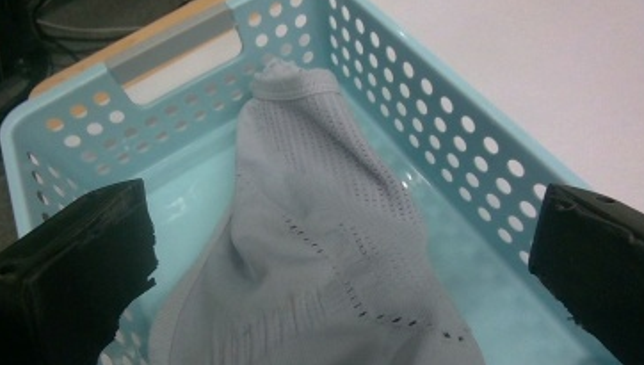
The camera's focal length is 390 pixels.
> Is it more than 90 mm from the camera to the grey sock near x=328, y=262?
yes
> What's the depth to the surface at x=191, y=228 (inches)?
Maybe 9.8 in.
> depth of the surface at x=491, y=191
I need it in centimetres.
Approximately 19.8 cm.
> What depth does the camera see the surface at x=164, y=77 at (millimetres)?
Maybe 319 mm.
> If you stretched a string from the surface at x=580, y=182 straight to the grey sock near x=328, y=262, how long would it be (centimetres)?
It comes to 10.5 cm.
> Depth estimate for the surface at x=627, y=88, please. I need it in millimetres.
271 mm from the camera.
